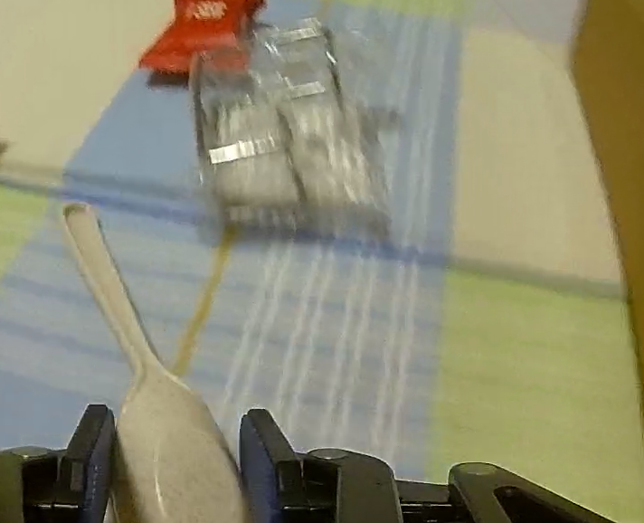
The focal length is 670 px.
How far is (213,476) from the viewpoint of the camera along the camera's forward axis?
0.430ft

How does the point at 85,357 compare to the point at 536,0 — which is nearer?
the point at 85,357

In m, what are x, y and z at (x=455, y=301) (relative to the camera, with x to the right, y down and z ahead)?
(0.044, 0.013, 0.219)

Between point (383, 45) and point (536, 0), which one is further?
point (536, 0)

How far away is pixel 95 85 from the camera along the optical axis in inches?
11.10

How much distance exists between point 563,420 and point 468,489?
116mm

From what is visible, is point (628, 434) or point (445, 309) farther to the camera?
point (445, 309)

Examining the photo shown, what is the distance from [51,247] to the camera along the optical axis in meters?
0.218

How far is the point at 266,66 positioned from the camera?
0.827 feet

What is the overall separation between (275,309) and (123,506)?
9.4cm

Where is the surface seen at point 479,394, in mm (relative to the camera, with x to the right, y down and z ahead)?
(48, 39, 195)

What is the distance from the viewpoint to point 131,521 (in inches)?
4.86

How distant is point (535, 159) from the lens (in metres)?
0.272

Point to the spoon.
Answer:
(169,450)

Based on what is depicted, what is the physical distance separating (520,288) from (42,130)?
195 mm

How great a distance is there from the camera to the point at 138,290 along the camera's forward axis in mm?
210

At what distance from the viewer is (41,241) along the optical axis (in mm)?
219

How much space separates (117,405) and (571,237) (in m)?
0.171
